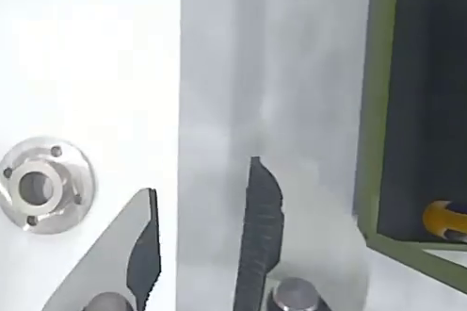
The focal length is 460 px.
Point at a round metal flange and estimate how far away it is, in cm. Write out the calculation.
Location: (45, 179)
Edge pixels: (45, 137), (45, 233)
Span in pixels = 233 - 137 = 96 px
Actual span ~ 5.6 cm
Depth = focal length * actual span / span in pixels = 460 * 5.6 / 96 = 26.8 cm
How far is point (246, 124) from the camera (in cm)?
88.3
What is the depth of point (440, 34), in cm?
76.4
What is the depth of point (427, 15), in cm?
75.9
